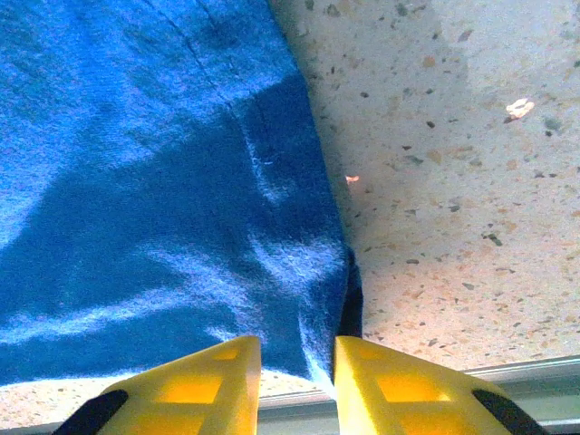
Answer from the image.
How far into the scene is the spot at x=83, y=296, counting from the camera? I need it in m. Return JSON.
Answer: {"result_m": 0.13}
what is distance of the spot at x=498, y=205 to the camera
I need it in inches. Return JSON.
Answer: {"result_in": 3}
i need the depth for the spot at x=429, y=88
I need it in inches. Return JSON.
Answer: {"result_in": 3}
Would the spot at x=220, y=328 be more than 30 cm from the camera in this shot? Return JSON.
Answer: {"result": false}
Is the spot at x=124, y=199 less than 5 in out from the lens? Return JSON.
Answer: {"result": true}
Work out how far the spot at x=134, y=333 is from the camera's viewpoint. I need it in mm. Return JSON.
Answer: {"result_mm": 140}
